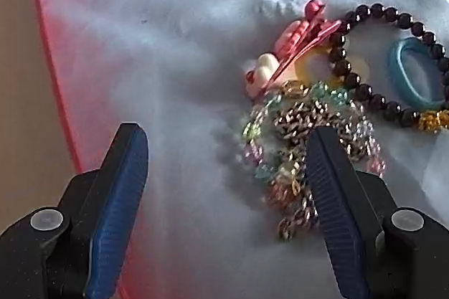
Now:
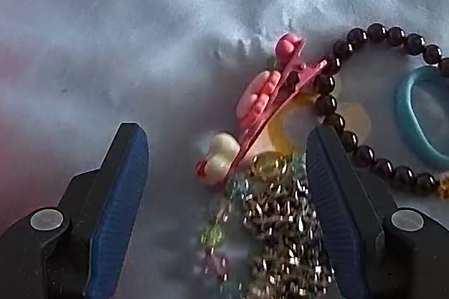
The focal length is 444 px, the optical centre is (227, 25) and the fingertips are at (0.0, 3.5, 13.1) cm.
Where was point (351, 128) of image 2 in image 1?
[355, 71]
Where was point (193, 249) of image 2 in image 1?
[236, 141]
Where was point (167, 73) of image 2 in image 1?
[224, 17]
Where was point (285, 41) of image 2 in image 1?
[312, 3]
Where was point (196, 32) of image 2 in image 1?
out of view
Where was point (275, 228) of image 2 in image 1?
[298, 131]
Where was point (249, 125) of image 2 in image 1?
[285, 54]
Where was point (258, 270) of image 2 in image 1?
[285, 158]
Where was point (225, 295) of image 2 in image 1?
[260, 175]
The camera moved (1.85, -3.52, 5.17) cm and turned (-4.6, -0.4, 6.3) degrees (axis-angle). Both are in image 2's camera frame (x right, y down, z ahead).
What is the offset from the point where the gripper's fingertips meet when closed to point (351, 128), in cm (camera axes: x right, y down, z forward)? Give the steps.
Match in image 1: (355, 71)
Lens distortion: small
Corrected for the turn = (355, 71) rotated by (4.6, 0.4, -6.3) degrees = (360, 21)
Shift in y = 21 - 128 = -107 px
Pixels from centre = 21 - 25 = -4 px
Depth = (focal length * move down - pixels from centre * move ahead) / shift = (444 * (-3.52) - (-4) * 5.17) / (-107) = (-1562.88 - (-20.68)) / (-107) = -1542.2 / (-107) = 14.4 cm
Right of the camera: about 4.2 cm
Down from the camera: about 3.5 cm
From the fingertips = (right, down, depth) - fingertips = (4.2, 3.5, 14.4) - (0.0, 3.5, 13.1) = (4.2, 0.0, 1.3) cm
If I closed now, would that point be between the fingertips? maybe
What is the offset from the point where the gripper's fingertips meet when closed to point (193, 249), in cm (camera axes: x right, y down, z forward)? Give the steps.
Match in image 1: (236, 141)
Lens distortion: too large to triangulate
Estimated depth: about 11.9 cm
Right of the camera: about -1.0 cm
Down from the camera: about 6.6 cm
From the fingertips = (right, down, depth) - fingertips = (-1.0, 6.6, 11.9) - (0.0, 3.5, 13.1) = (-1.0, 3.1, -1.2) cm
If I closed now, would that point be between the fingertips? no
